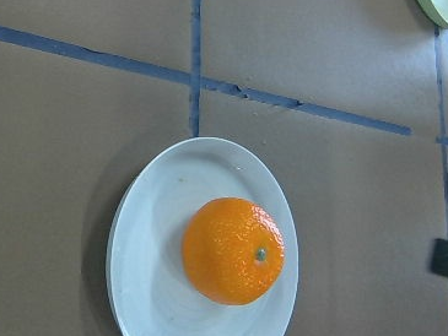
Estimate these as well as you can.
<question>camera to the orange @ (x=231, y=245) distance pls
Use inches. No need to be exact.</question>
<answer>16</answer>
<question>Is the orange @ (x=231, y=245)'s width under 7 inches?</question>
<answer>Yep.</answer>
